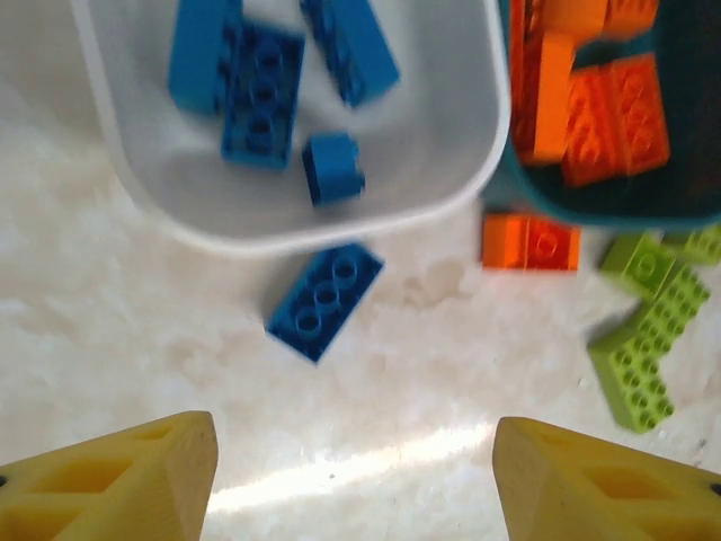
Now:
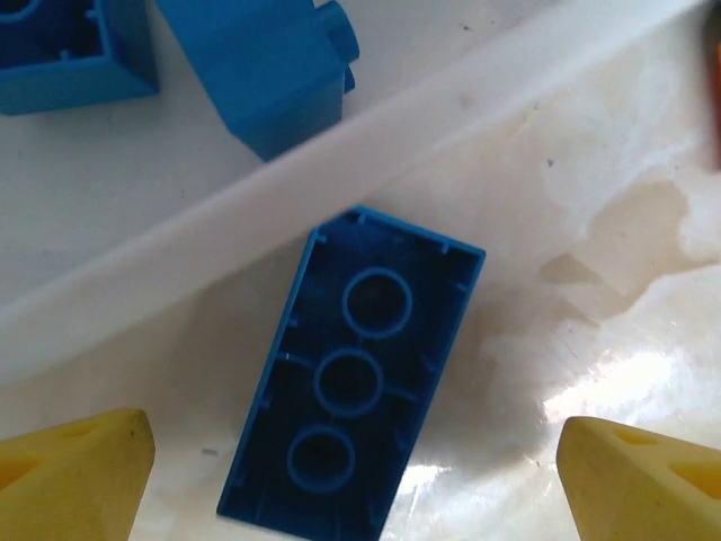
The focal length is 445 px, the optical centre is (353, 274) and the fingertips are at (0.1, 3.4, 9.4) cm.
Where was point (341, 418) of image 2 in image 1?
[320, 312]
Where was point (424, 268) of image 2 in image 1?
[363, 264]
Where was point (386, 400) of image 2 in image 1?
[336, 311]
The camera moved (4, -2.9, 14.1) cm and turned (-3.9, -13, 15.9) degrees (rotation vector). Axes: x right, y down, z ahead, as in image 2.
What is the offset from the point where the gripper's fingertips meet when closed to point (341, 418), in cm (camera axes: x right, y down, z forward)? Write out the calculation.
Same point in image 1: (320, 312)
Lens distortion: small
Corrected for the turn = (320, 312) rotated by (3.9, 13, -15.9) degrees = (428, 276)
Parallax in y = 276 - 418 = -142 px
Pixels from centre = 276 - 274 = 2 px
Depth = (focal length × move down - pixels from centre × move ahead) / parallax = (445 × (-2.9) - 2 × 14.1) / (-142) = (-1290.5 - 28.2) / (-142) = -1318.7 / (-142) = 9.3 cm
Right of the camera = (x - centre x) × depth / focal length = (341 - 353) × 9.3 / 445 = -0.3 cm
Down from the camera = (y - centre y) × depth / focal length = (418 - 274) × 9.3 / 445 = 3.0 cm
Offset = (right, down, depth) - fingertips = (-0.3, 3.0, 9.3) - (0.1, 3.4, 9.4) = (-0.4, -0.4, -0.1) cm
Is that point where the fingertips would close? yes
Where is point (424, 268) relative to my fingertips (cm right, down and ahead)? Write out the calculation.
Same point in image 1: (363, 264)
Lens distortion: small
Corrected for the turn = (363, 264) rotated by (3.9, 13, -15.9) degrees = (458, 216)
Parallax in y = 216 - 268 = -52 px
Pixels from centre = 216 - 274 = -58 px
Depth = (focal length × move down - pixels from centre × move ahead) / parallax = (445 × (-2.9) - (-58) × 14.1) / (-52) = (-1290.5 - (-817.8)) / (-52) = -472.7 / (-52) = 9.1 cm
Right of the camera = (x - centre x) × depth / focal length = (424 - 353) × 9.1 / 445 = 1.5 cm
Down from the camera = (y - centre y) × depth / focal length = (268 - 274) × 9.1 / 445 = -0.1 cm
Offset = (right, down, depth) - fingertips = (1.5, -0.1, 9.1) - (0.1, 3.4, 9.4) = (1.4, -3.5, -0.3) cm
Is that point where the fingertips would close? no
